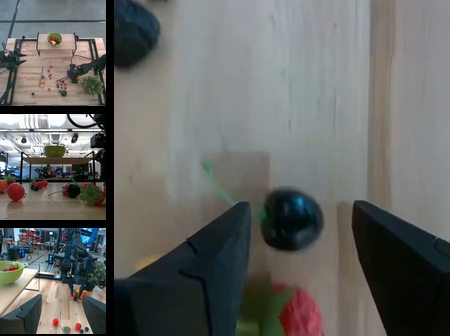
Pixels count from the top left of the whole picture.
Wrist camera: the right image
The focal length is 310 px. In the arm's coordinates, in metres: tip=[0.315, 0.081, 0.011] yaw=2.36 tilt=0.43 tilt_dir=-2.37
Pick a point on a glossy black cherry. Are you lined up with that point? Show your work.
Glossy black cherry: pixel (292, 219)
Going straight down, the gripper lands at: (307, 217)
Error right in the picture ≈ -0.005 m
Error up in the picture ≈ -0.001 m
Picture right, in the arm's axes = (cos(yaw), sin(yaw)) = (cos(2.36), sin(2.36)) = (-0.710, 0.704)
Picture up, in the arm's axes = (-sin(yaw), cos(yaw)) = (-0.704, -0.710)
Move = error right × picture right + error up × picture up = -0.005 × (-0.710, 0.704) + (-0.001) × (-0.704, -0.710) = (0.004, -0.003) m
Goal = tip + move = (0.315, 0.081) + (0.004, -0.003) = (0.319, 0.078) m
Length of the move = √(0.004² + (-0.003)²) = 0.005 m
Lined up (within 0.02 m)? 0.005 < 0.02, so yes
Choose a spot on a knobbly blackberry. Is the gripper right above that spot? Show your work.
Knobbly blackberry: pixel (127, 32)
Going straight down, the gripper lands at: (307, 217)
Error right in the picture ≈ -0.068 m
Error up in the picture ≈ 0.070 m
Picture right, in the arm's axes = (cos(yaw), sin(yaw)) = (cos(2.36), sin(2.36)) = (-0.710, 0.704)
Picture up, in the arm's axes = (-sin(yaw), cos(yaw)) = (-0.704, -0.710)
Move = error right × picture right + error up × picture up = -0.068 × (-0.710, 0.704) + 0.070 × (-0.704, -0.710) = (-0.001, -0.098) m
Goal = tip + move = (0.315, 0.081) + (-0.001, -0.098) = (0.314, -0.017) m
Length of the move = √((-0.001)² + (-0.098)²) = 0.098 m
Lined up (within 0.02 m)? 0.098 ≥ 0.02, so no
